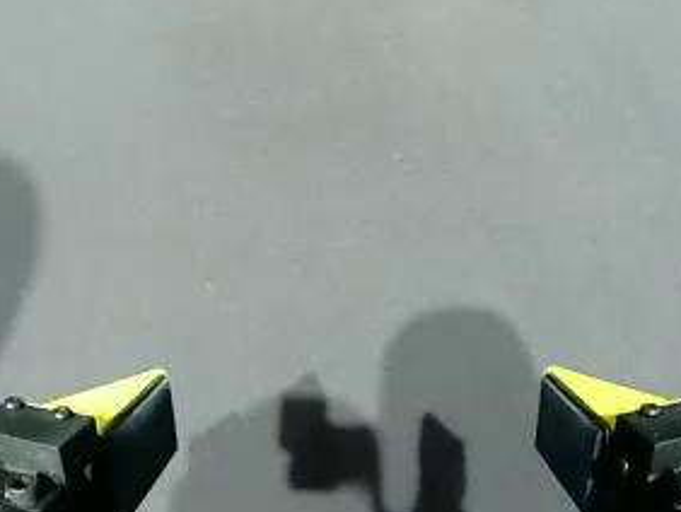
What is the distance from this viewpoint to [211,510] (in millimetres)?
222

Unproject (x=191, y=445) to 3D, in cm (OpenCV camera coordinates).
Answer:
(-7.2, 9.4, 23.2)

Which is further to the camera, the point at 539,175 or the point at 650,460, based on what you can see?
the point at 539,175

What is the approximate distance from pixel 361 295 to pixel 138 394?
6.39 inches

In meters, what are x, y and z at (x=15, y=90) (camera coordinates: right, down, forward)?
(-0.237, -0.112, 0.302)

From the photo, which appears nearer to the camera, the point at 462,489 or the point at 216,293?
the point at 462,489

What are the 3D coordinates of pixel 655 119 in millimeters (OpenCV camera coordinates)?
(199, -81, 271)

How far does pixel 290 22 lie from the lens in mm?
303

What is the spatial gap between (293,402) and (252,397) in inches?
0.79

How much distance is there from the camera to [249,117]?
0.284 m

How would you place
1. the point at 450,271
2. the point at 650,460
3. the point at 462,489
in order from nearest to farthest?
1. the point at 650,460
2. the point at 462,489
3. the point at 450,271

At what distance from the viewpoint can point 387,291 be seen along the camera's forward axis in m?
0.251

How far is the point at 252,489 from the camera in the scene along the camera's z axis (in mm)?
225

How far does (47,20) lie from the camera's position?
0.321 m

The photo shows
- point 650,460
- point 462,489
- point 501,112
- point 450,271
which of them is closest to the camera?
point 650,460

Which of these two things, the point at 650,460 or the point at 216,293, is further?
the point at 216,293

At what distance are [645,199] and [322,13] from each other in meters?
0.232

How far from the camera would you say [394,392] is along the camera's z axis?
23.6 cm

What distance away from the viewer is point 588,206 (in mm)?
257

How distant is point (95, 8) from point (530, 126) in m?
0.319

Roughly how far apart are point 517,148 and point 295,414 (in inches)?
7.23

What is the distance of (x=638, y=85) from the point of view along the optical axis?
0.912 ft

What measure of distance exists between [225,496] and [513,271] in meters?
0.181
